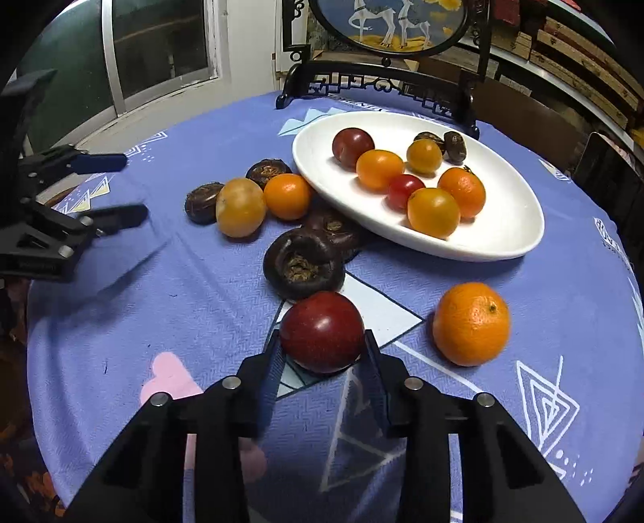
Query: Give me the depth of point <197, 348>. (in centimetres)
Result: 12 cm
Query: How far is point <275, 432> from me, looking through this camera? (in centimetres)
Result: 10 cm
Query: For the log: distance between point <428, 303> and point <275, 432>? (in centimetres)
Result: 11 cm
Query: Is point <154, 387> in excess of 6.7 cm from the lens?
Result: Yes
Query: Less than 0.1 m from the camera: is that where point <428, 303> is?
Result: No
